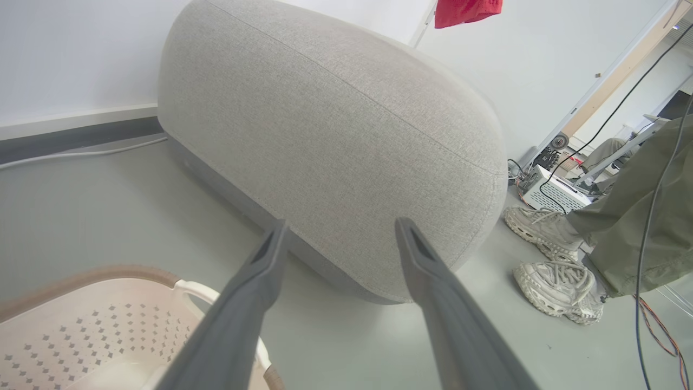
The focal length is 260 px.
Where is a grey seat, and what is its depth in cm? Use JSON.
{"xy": [335, 135], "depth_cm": 31.1}
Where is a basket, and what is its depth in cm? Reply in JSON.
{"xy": [80, 276], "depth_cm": 20.3}
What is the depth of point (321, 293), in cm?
47.1
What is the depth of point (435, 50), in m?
1.393
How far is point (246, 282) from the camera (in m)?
0.074
